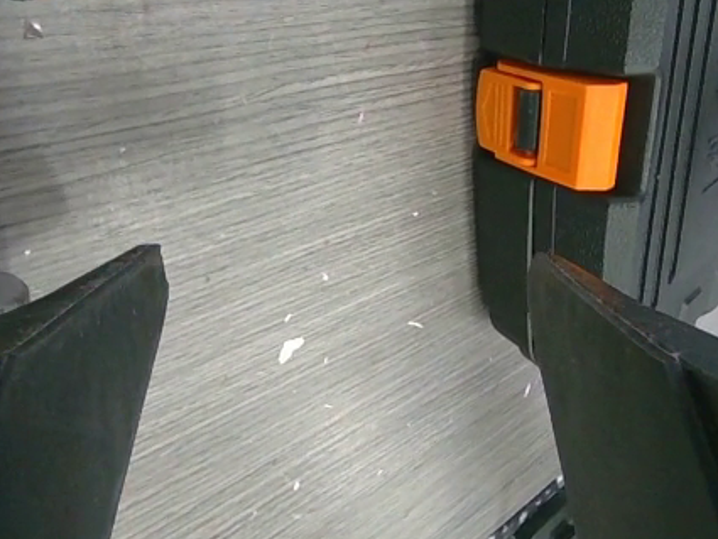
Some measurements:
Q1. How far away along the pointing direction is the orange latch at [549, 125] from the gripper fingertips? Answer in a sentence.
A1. Only counting the approach direction, the orange latch at [549, 125] is forward of the fingertip plane by 0.076 m.

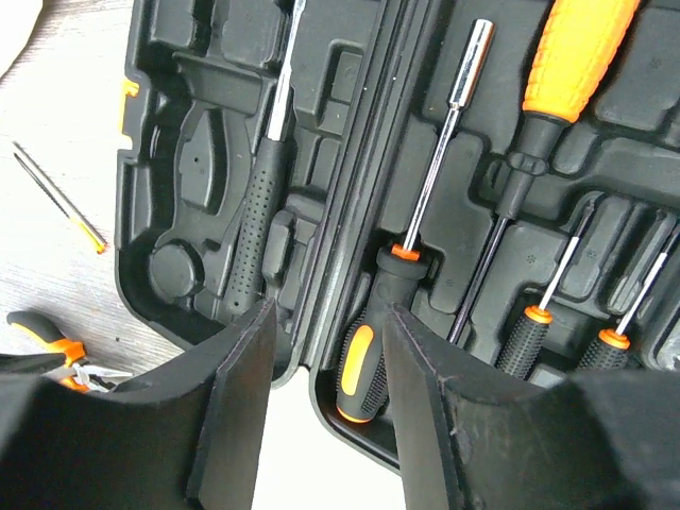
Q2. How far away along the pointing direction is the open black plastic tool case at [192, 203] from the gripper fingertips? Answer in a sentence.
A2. Only counting the approach direction, the open black plastic tool case at [192, 203] is forward of the fingertip plane by 0.103 m.

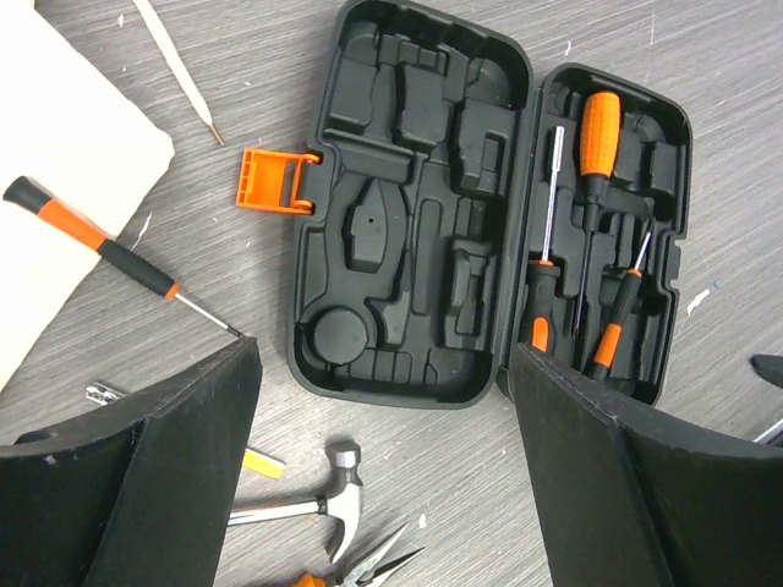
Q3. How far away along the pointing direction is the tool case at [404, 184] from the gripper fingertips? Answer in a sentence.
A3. Only counting the approach direction, the tool case at [404, 184] is forward of the fingertip plane by 0.183 m.

